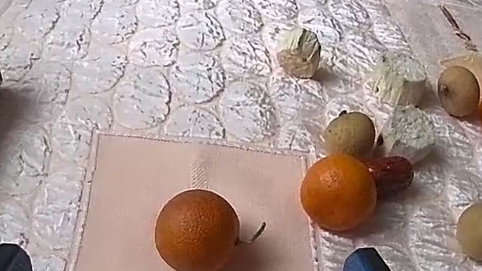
<question>From where this photo was taken, how far away is the orange near (337, 186)?
Options: 6.8 inches | 25.5 inches | 13.2 inches | 3.5 inches</question>
<answer>6.8 inches</answer>
<question>Before I do anything, I need to know how wide the orange near (337, 186) is. In inches, please.</question>
<answer>1.2 inches.</answer>
<question>At what distance from the camera does the brown round fruit near (197, 224) appear?
Options: 2.9 inches | 6.2 inches</question>
<answer>6.2 inches</answer>
<question>Determine whether the brown round fruit near (197, 224) is narrower than 2.1 inches.
Options: No | Yes</question>
<answer>Yes</answer>
<question>distance the orange near (337, 186) and the brown round fruit near (197, 224)
Options: 2.3 inches | 4.5 inches</question>
<answer>2.3 inches</answer>
